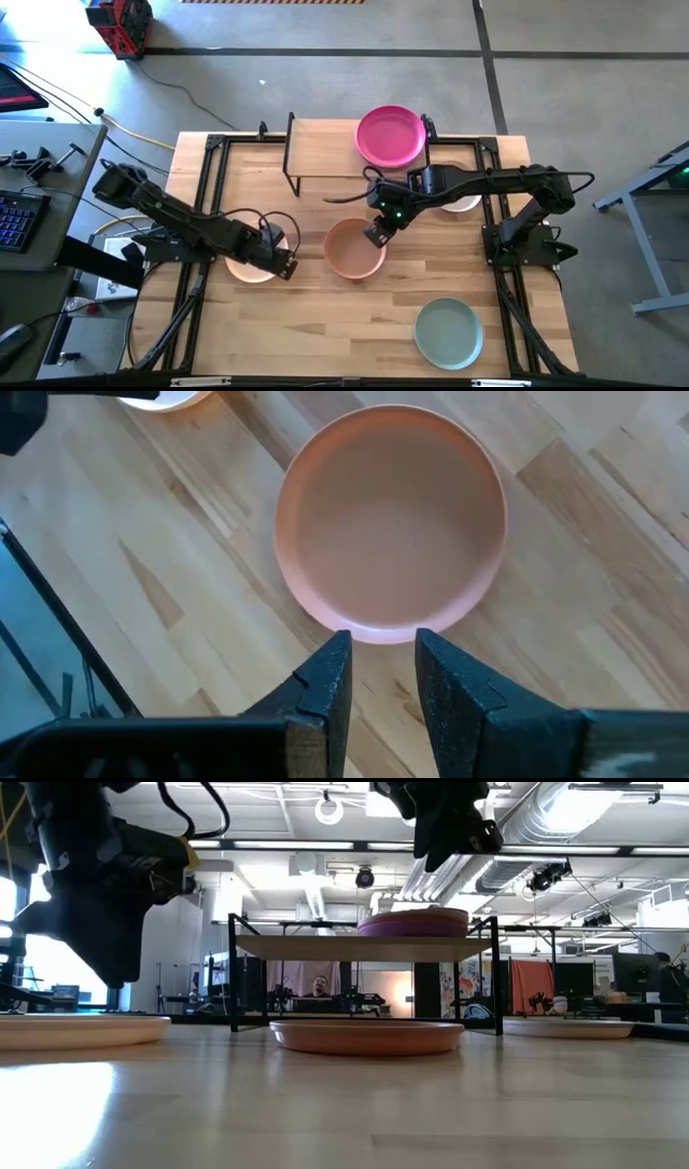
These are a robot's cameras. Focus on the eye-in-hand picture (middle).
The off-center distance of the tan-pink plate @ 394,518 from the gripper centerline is 2.5 centimeters to the right.
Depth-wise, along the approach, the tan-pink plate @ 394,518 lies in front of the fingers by 19.6 centimeters.
